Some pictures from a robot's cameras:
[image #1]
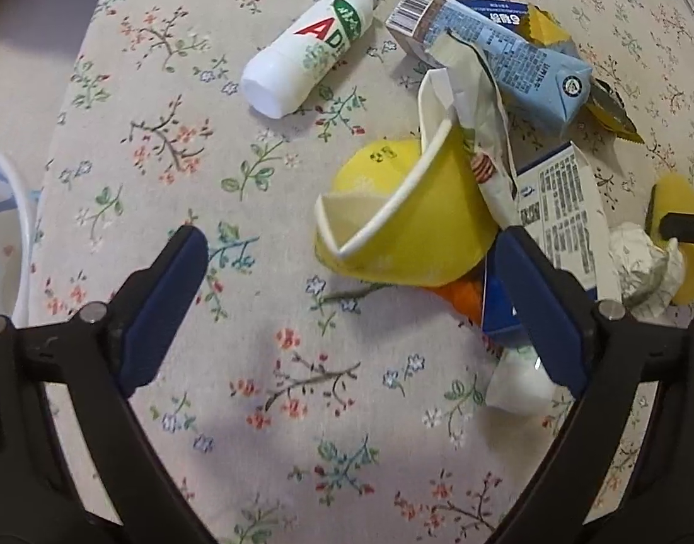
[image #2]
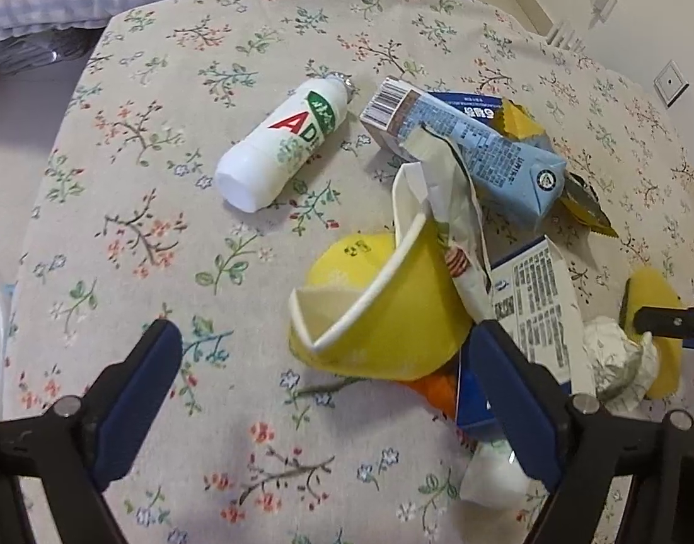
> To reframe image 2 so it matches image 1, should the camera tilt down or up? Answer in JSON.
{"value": "down"}
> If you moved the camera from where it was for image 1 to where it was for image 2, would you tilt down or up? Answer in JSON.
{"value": "up"}
